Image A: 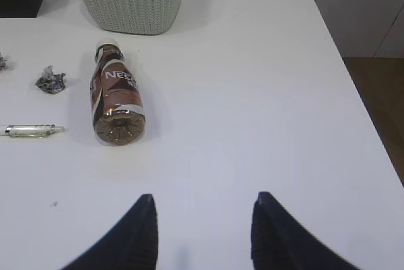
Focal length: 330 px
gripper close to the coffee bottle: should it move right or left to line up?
left
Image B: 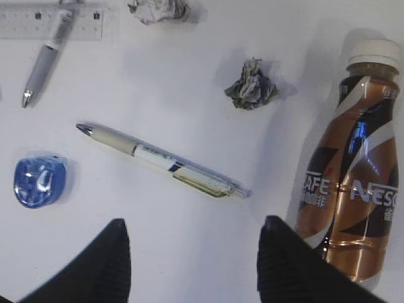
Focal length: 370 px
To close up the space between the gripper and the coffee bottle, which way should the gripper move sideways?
right
